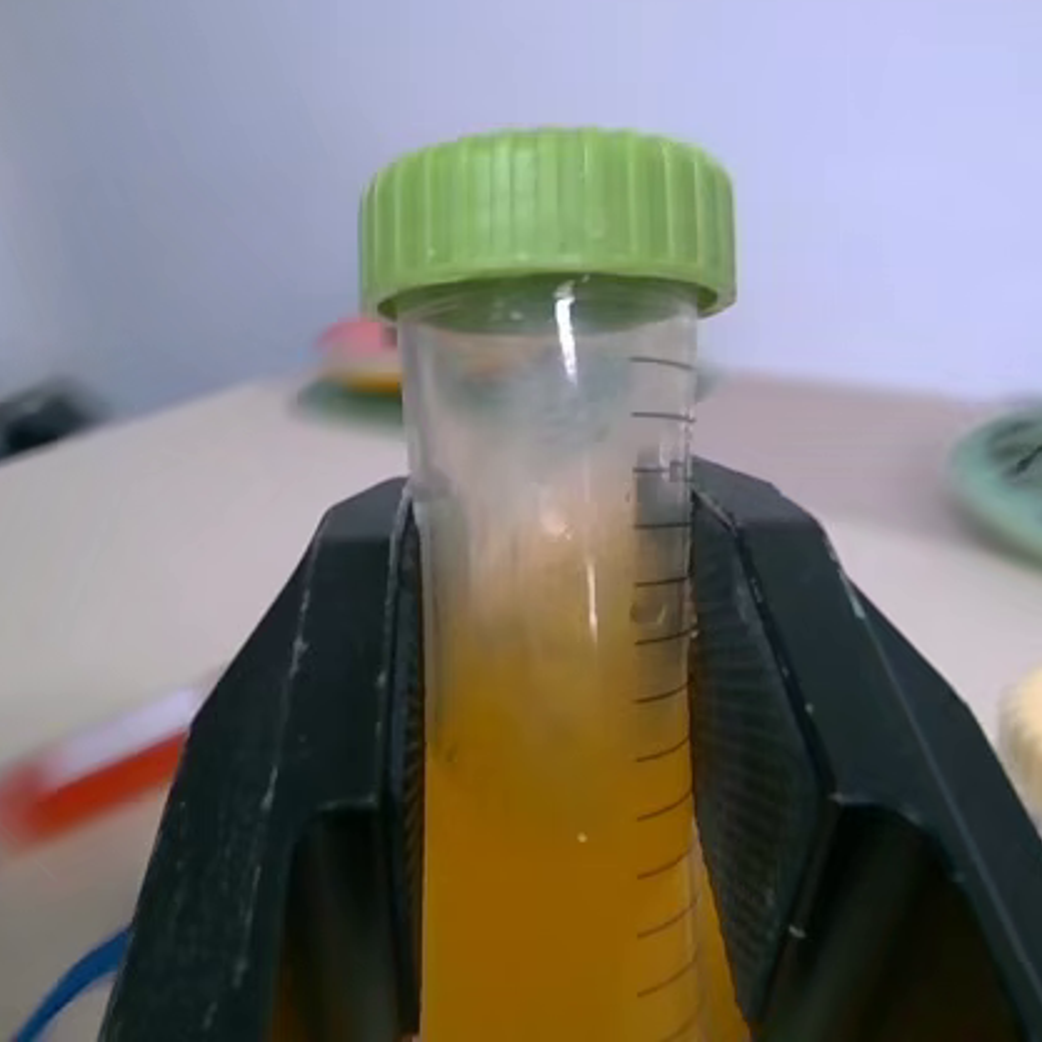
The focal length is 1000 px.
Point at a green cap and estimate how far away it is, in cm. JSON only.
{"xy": [516, 203], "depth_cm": 7.5}
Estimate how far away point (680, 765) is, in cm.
8.6
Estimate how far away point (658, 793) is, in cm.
8.5
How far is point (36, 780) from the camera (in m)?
0.31
